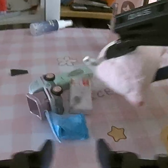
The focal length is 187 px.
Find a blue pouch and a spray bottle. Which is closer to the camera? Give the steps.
Blue pouch: pixel (69, 125), depth ≈ 21.8 cm
Spray bottle: pixel (50, 25), depth ≈ 44.5 cm
Comparison: 21.8 < 44.5
Closer: blue pouch
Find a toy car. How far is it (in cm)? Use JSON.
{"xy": [50, 88], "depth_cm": 23.8}
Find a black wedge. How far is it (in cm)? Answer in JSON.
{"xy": [19, 72], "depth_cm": 32.3}
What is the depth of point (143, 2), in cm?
28.2
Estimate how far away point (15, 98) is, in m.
0.277
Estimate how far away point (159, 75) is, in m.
0.238
